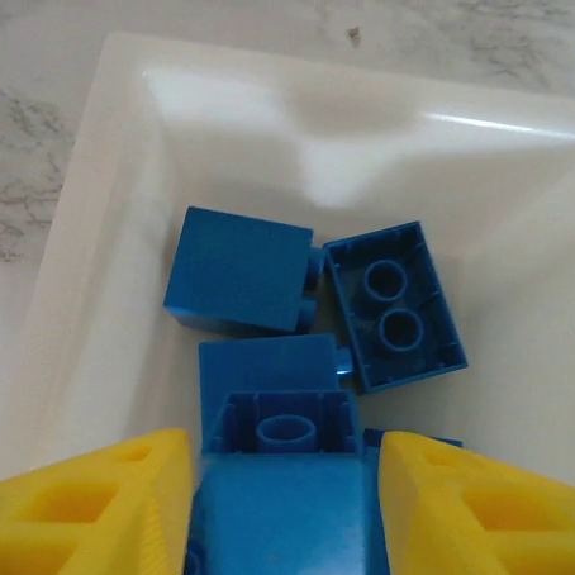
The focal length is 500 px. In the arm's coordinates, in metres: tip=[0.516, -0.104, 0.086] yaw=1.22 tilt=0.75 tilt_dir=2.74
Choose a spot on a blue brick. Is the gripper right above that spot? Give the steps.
Blue brick: at (281, 500)
Going straight down, the gripper lands at: (282, 450)
Offset right in the image ≈ 0.000 m
Offset up in the image ≈ -0.011 m
Image right, in the arm's axes = (cos(yaw), sin(yaw)) = (cos(1.22), sin(1.22)) = (0.344, 0.939)
Image up, in the arm's axes = (-sin(yaw), cos(yaw)) = (-0.939, 0.344)
Move = offset right × image right + offset up × image up = 0.000 × (0.344, 0.939) + (-0.011) × (-0.939, 0.344) = (0.010, -0.004) m
Goal = tip + move = (0.516, -0.104) + (0.010, -0.004) = (0.526, -0.108) m
Distance to move = √(0.010² + (-0.004)²) = 0.011 m
Lined up (within 0.02 m)? 0.011 < 0.02, so yes
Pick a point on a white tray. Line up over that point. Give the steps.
White tray: at (100, 266)
Going straight down, the gripper lands at: (282, 450)
Offset right in the image ≈ -0.039 m
Offset up in the image ≈ 0.038 m
Image right, in the arm's axes = (cos(yaw), sin(yaw)) = (cos(1.22), sin(1.22)) = (0.344, 0.939)
Image up, in the arm's axes = (-sin(yaw), cos(yaw)) = (-0.939, 0.344)
Move = offset right × image right + offset up × image up = -0.039 × (0.344, 0.939) + 0.038 × (-0.939, 0.344) = (-0.049, -0.024) m
Goal = tip + move = (0.516, -0.104) + (-0.049, -0.024) = (0.467, -0.128) m
Distance to move = √((-0.049)² + (-0.024)²) = 0.055 m
Lined up to begin with (within 0.02 m)? 0.055 ≥ 0.02, so no
